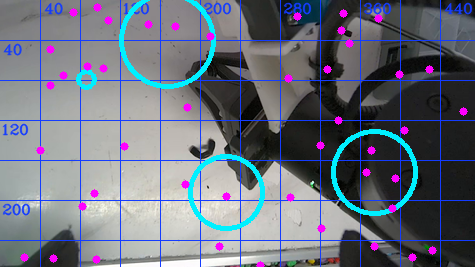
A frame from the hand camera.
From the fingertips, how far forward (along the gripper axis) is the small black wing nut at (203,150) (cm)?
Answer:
Around 16.1 centimeters
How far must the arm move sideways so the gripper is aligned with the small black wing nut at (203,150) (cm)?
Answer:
Left by 0.6 centimeters
